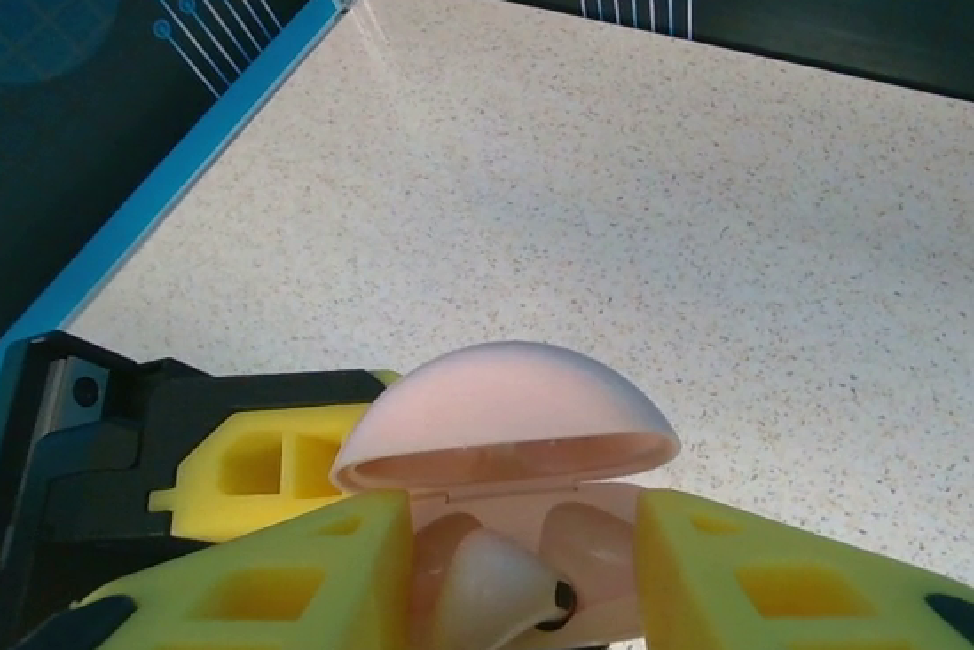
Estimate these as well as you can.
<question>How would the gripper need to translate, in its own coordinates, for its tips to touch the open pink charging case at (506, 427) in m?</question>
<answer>left by 0.002 m, up by 0.015 m, forward by 0.001 m</answer>
